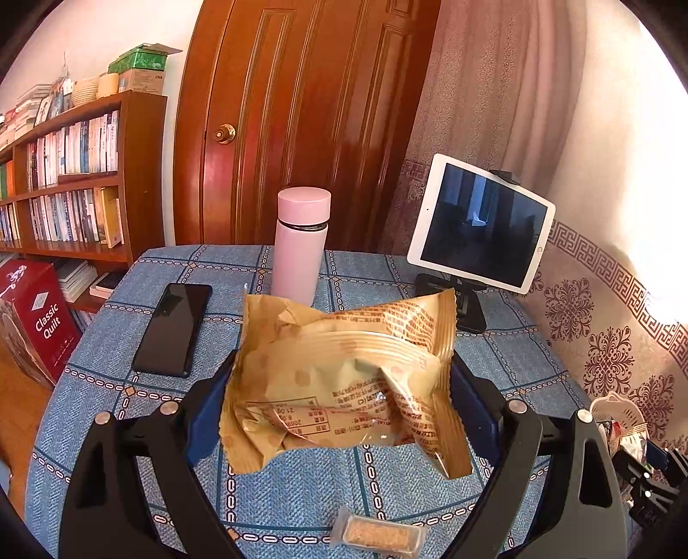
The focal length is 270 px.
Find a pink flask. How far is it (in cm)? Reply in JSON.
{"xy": [300, 245], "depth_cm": 30.8}
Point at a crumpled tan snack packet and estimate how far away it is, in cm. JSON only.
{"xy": [344, 382], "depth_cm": 8.0}
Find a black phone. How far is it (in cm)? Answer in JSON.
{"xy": [173, 329], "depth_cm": 27.6}
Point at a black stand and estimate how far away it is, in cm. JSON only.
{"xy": [469, 309], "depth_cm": 44.3}
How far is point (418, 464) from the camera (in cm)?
20.6
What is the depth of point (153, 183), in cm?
68.8
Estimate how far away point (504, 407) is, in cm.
6.6
